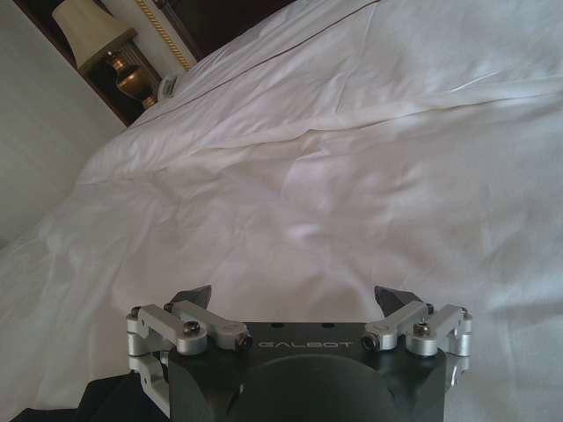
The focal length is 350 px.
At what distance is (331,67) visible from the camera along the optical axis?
451mm

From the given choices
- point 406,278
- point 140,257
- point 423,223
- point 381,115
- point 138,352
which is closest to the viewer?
point 138,352

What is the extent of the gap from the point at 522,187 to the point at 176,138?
67.4 cm

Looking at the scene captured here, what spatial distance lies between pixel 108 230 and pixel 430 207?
564mm

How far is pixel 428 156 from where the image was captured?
0.286 metres

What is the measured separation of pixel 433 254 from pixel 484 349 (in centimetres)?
6.8

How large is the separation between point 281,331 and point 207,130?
58.3 cm

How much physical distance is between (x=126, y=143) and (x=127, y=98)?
259.4 centimetres

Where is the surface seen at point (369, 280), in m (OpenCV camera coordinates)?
(0.063, 0.045, 0.234)

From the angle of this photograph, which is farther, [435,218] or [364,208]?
[364,208]

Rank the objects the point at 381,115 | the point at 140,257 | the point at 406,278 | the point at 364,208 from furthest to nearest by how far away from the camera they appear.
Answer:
the point at 140,257, the point at 381,115, the point at 364,208, the point at 406,278

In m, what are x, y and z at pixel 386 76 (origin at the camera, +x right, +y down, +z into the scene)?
(0.116, -0.146, 0.366)

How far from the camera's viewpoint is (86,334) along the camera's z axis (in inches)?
15.40

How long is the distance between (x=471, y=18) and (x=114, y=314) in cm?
47.9

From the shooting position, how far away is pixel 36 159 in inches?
115.85

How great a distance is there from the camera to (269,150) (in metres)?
0.510

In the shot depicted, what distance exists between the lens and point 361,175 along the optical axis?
1.061 ft

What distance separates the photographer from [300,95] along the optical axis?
46.5cm

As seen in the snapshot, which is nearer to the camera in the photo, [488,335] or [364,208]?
[488,335]

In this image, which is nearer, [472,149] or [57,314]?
[472,149]

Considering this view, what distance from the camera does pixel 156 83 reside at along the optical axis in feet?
7.682

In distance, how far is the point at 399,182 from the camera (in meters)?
0.286

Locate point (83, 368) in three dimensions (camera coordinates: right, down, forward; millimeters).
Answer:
(-196, 157, 344)
